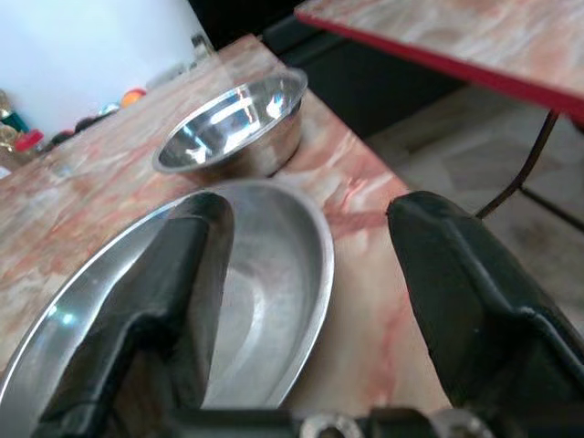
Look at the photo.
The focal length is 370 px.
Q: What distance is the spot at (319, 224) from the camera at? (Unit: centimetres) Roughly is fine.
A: About 18 centimetres
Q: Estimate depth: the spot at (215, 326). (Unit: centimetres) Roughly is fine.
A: About 8 centimetres
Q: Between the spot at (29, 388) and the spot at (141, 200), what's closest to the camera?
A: The spot at (29, 388)
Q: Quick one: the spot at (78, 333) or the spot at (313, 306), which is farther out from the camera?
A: The spot at (78, 333)
